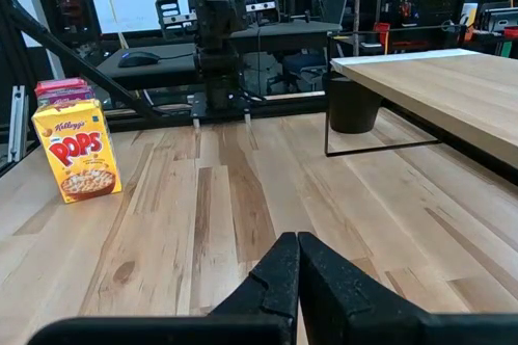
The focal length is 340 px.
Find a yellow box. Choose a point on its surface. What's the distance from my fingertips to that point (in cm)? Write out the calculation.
Where the fingertips would meet: pixel (300, 244), depth ≈ 10.9 cm
Yellow box: pixel (71, 126), depth ≈ 41.0 cm
Ahead = object depth − fingertip depth = 41.0 − 10.9 = 30.1 cm
Right of the fingertips ≈ -25.2 cm
Down from the fingertips ≈ -9.3 cm
Total distance = √(ahead² + right² + down²) = √(30.1² + (-25.2)² + (-9.3)²) = 40.3 cm
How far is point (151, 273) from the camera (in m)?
0.324
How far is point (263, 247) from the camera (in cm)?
35.0
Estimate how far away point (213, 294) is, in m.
0.297
